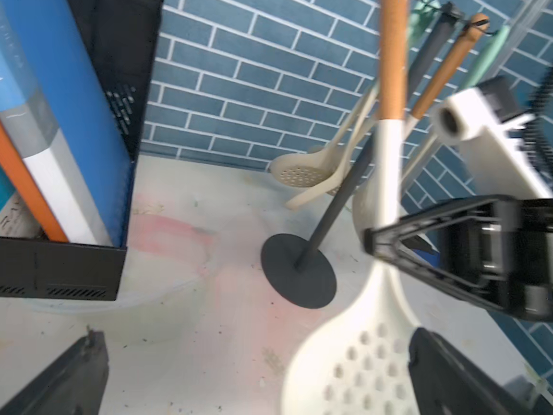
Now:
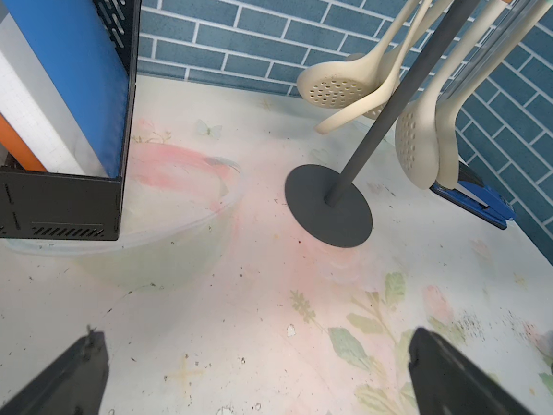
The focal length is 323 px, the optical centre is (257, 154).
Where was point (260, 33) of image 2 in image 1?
[242, 121]
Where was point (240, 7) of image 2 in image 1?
[226, 102]
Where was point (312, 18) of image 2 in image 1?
[285, 110]
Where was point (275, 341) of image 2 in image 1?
[247, 392]
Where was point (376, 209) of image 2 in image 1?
[340, 274]
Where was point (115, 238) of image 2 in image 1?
[114, 298]
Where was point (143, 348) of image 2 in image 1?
[134, 396]
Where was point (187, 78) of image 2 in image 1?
[179, 156]
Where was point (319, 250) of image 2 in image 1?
[289, 311]
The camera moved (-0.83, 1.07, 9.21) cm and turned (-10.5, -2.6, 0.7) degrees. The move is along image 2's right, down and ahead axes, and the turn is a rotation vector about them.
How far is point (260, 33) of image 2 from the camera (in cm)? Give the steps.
Same point in image 1: (242, 121)
Lens distortion: small, but non-square pixels can throw off triangulation
Depth by eye ≈ 56.9 cm
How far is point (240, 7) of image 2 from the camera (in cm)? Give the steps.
Same point in image 1: (226, 102)
Lens distortion: small, but non-square pixels can throw off triangulation
Depth by eye ≈ 52.8 cm
